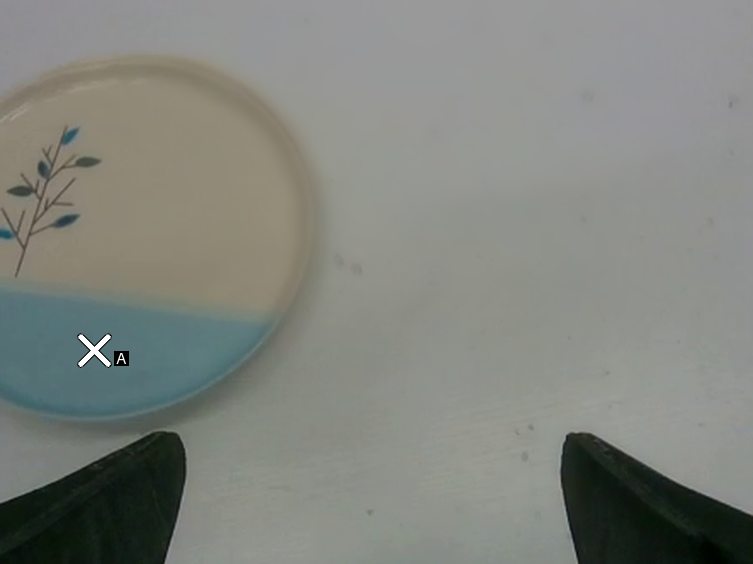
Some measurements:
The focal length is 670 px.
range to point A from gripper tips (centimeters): 24.3
